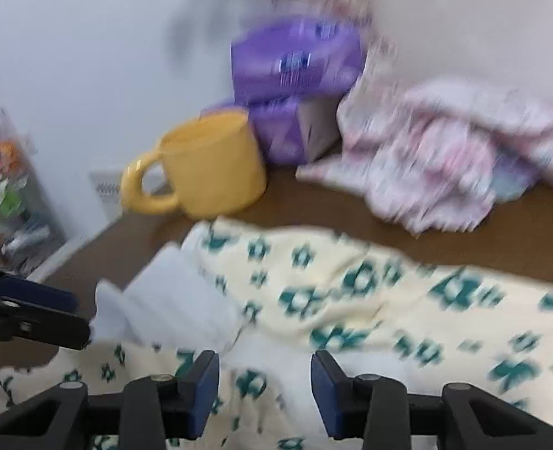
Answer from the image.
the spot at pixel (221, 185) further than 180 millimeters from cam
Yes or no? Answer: yes
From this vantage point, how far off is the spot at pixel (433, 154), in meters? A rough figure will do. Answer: 0.30 meters or so.
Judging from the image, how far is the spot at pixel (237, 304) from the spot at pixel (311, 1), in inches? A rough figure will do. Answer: Somewhere around 15 inches.
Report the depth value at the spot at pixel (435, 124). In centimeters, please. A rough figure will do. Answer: 31 centimeters or so.
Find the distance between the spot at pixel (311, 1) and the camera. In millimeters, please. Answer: Estimated at 450 millimeters.
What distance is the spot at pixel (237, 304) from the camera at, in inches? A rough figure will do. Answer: About 10 inches.
